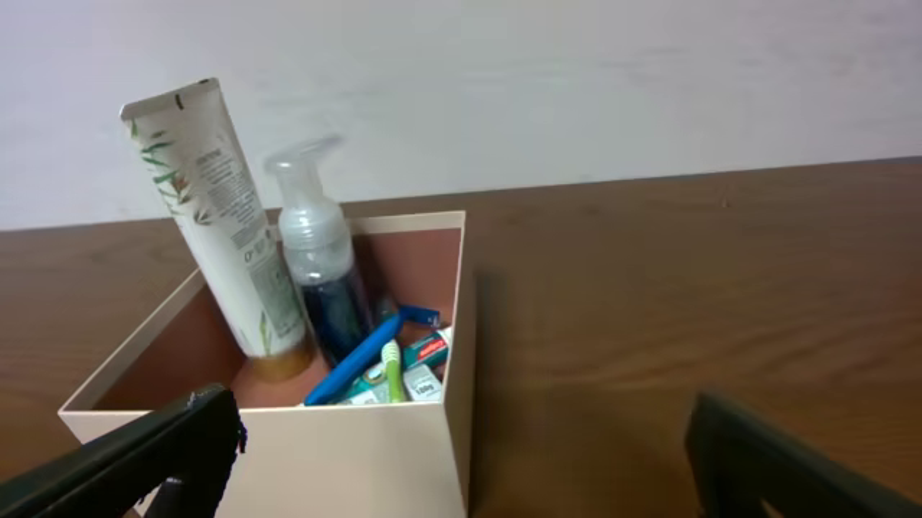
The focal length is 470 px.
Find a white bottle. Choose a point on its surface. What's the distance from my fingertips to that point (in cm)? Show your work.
Where the fingertips would meet: at (455, 428), depth ≈ 9.5 cm
White bottle: at (311, 222), depth ≈ 29.0 cm
Forward = object depth - fingertip depth = 29.0 - 9.5 = 19.5 cm
Right of the fingertips ≈ -9.0 cm
Down from the fingertips ≈ -5.6 cm
Distance = sqrt(forward^2 + right^2 + down^2) = sqrt(19.5^2 + (-9.0)^2 + (-5.6)^2) = 22.2 cm
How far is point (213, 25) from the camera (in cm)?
52.3
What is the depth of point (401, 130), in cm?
57.6
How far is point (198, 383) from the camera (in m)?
0.315
